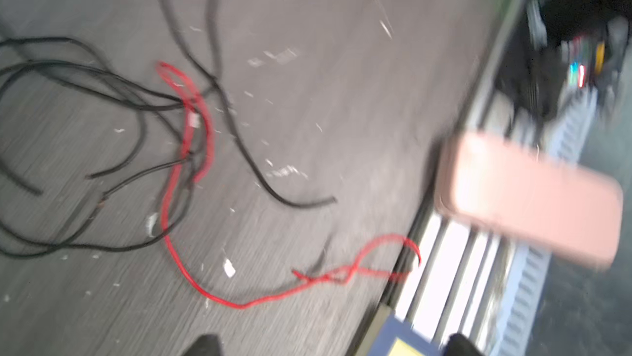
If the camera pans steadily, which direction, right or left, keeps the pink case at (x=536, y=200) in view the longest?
right
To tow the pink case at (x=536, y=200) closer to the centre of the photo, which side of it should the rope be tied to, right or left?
left
